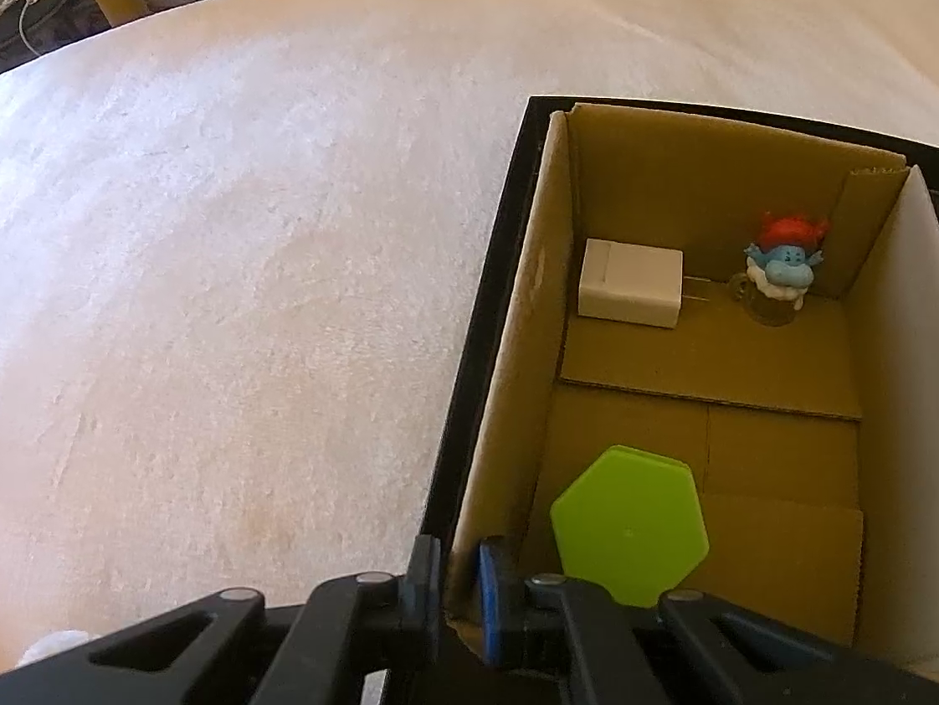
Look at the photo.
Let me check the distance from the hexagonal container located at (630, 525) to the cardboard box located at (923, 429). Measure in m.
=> About 0.117m, straight-line.
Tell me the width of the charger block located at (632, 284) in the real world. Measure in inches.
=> It's about 1.8in across.
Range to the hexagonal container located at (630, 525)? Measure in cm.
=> Looks like 18.7cm.
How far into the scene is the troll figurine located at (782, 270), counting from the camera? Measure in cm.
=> 24.1cm.
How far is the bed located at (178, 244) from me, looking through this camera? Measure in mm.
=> I'd say 383mm.
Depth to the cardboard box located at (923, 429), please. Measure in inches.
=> I'd estimate 7.0in.
